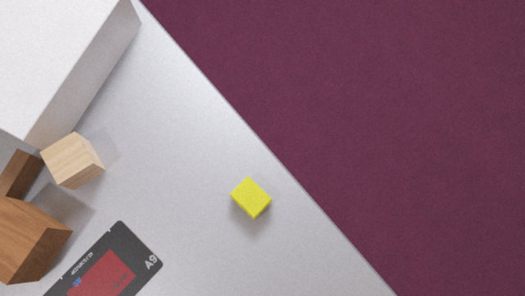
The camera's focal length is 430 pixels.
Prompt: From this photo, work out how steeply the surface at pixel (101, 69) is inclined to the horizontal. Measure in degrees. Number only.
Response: 90

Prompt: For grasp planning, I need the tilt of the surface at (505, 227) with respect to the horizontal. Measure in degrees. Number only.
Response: 0

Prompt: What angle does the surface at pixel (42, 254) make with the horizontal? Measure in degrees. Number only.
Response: 90

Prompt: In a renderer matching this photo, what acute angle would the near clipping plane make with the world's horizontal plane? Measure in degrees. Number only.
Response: 14

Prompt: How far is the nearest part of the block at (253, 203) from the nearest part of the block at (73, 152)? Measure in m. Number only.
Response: 0.11

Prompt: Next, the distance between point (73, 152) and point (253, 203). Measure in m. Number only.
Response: 0.15

